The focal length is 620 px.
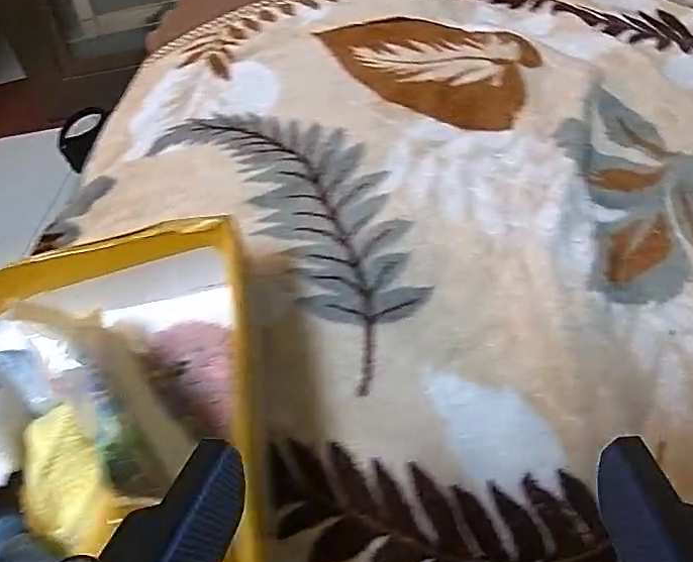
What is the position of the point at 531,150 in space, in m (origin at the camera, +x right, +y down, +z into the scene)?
(0.096, -0.068, 0.310)

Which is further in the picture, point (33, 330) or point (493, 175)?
point (493, 175)

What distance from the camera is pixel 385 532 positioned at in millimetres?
213

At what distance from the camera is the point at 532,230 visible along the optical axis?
0.901 ft

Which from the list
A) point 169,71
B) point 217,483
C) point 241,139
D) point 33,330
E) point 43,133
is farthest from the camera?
point 43,133

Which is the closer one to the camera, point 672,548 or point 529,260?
point 672,548

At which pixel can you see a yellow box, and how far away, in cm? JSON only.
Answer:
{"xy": [236, 389], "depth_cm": 20.3}

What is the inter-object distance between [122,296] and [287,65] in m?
0.207

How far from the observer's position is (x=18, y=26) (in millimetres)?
1105

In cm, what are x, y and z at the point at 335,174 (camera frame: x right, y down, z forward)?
(-0.6, -5.7, 32.7)

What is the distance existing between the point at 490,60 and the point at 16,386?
1.014ft

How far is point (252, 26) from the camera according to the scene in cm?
44.5

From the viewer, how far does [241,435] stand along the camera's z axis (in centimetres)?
19.1

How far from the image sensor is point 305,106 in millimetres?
369

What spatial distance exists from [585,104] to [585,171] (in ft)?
0.171

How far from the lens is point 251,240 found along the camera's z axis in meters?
0.307

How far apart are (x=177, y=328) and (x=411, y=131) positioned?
0.171 m

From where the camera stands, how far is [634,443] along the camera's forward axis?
0.102 metres
